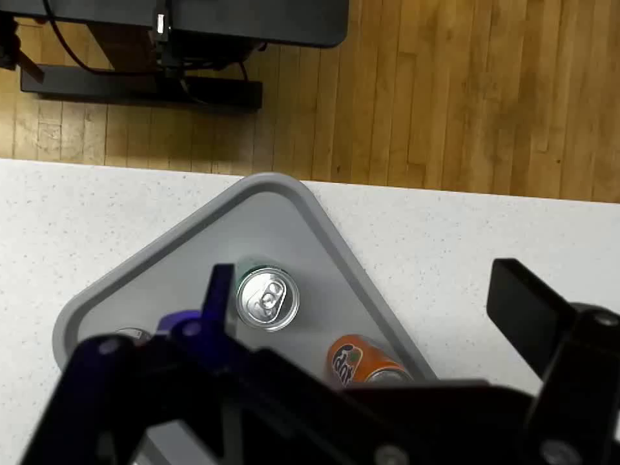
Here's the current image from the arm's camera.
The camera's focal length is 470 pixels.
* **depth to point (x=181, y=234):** 46 centimetres
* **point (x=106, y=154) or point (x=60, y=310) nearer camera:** point (x=60, y=310)
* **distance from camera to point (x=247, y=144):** 134 centimetres
